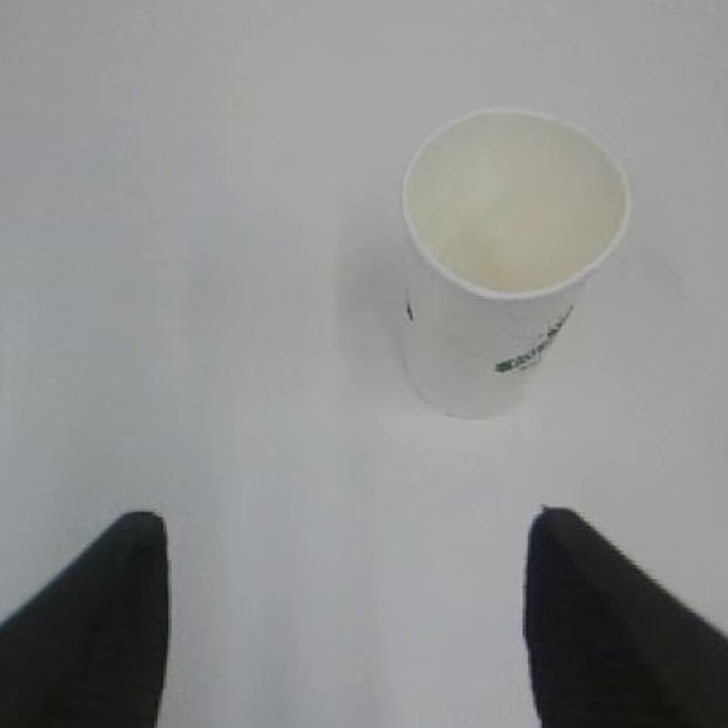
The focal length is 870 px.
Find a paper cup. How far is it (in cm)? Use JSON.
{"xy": [514, 199], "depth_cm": 36.7}
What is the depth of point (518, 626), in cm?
33.6
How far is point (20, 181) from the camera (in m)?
0.463
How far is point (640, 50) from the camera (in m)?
0.528
